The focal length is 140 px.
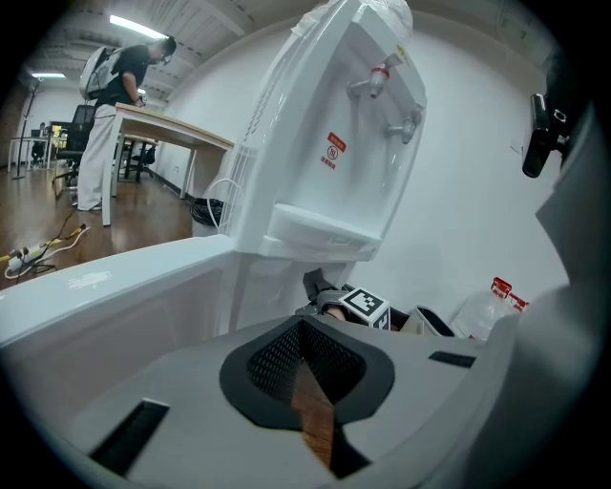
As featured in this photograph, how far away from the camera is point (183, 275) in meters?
0.097

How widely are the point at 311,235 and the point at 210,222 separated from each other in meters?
0.638

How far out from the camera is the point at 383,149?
215mm

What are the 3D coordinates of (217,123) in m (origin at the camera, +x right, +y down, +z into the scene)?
(-0.914, -1.272, 1.132)

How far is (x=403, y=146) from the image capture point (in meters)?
0.224

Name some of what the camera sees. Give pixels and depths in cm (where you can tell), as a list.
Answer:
- dispenser [352, 143]: 18.1 cm
- person [108, 122]

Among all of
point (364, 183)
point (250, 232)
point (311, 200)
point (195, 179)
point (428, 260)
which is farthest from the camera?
point (195, 179)

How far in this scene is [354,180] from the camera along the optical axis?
212 mm

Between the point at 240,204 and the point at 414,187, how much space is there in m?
0.846

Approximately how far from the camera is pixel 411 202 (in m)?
0.632

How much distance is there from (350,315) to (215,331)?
0.204 m

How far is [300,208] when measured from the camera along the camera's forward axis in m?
0.180

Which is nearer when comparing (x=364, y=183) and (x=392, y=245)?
(x=364, y=183)

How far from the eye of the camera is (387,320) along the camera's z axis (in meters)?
0.202

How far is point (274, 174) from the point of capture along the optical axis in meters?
0.125

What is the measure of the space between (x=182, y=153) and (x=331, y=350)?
7.637 ft

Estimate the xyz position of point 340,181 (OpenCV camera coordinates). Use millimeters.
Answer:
(55, -90, 199)

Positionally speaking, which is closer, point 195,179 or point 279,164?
point 279,164
